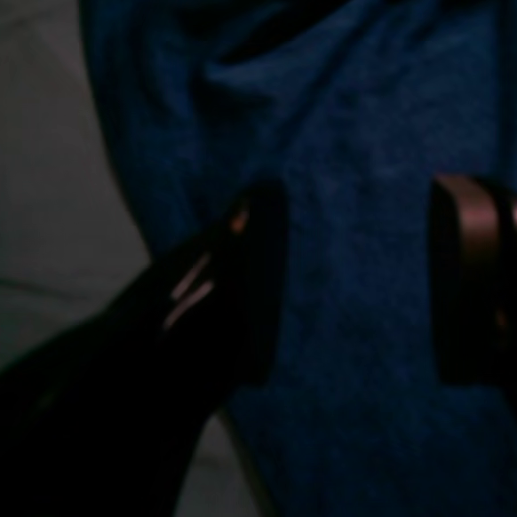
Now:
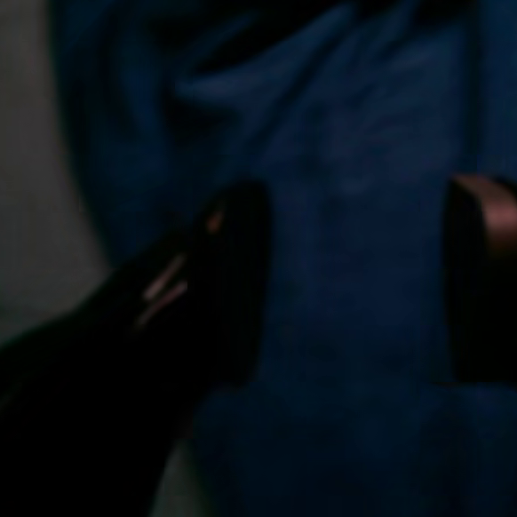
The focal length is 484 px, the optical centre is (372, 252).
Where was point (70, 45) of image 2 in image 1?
[103, 35]
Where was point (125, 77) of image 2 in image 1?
[157, 66]
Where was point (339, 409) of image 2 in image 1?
[375, 395]
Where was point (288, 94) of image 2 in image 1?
[318, 80]
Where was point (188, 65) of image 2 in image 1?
[219, 52]
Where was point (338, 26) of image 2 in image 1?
[367, 10]
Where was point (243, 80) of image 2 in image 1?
[274, 66]
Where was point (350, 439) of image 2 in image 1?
[386, 426]
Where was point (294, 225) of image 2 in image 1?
[326, 211]
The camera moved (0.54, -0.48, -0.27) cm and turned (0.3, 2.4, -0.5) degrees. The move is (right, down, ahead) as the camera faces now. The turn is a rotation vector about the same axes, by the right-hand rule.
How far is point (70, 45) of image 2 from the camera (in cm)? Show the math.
Same point in image 1: (103, 35)
Lens distortion: small
Without the rotation = (103, 35) rotated by (-0.3, -2.4, 0.5) degrees = (78, 30)
Parallax in y = 30 - 45 = -15 px
Pixels from centre = 30 - 252 = -222 px
Depth = (focal length * move down - pixels from centre * move ahead) / parallax = (484 * (-0.48) - (-222) * (-0.27)) / (-15) = (-232.32 - 59.94) / (-15) = -292.26 / (-15) = 19.5 cm
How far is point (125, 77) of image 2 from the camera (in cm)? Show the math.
Same point in image 1: (157, 66)
Lens distortion: small
Without the rotation = (157, 66) rotated by (-0.3, -2.4, 0.5) degrees = (134, 63)
Parallax in y = 63 - 77 = -14 px
Pixels from centre = 63 - 252 = -189 px
Depth = (focal length * move down - pixels from centre * move ahead) / parallax = (484 * (-0.48) - (-189) * (-0.27)) / (-14) = (-232.32 - 51.03) / (-14) = -283.35 / (-14) = 20.2 cm
